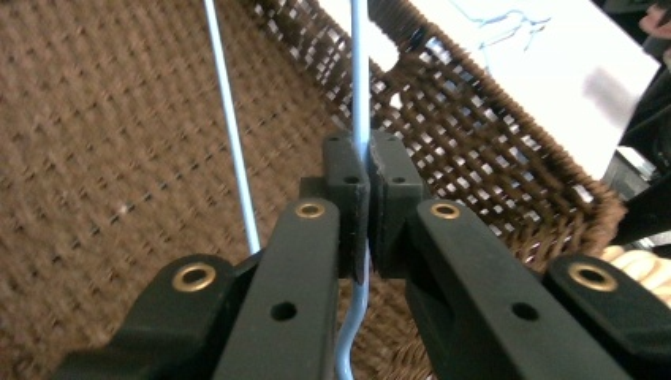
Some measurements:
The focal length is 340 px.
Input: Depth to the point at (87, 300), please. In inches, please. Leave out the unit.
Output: 7.2
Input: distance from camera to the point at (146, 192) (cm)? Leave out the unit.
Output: 21.6
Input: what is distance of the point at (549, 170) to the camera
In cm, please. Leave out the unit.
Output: 20.0
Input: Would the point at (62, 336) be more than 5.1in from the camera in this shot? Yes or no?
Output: Yes.
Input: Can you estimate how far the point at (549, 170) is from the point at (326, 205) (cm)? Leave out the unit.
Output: 17.4
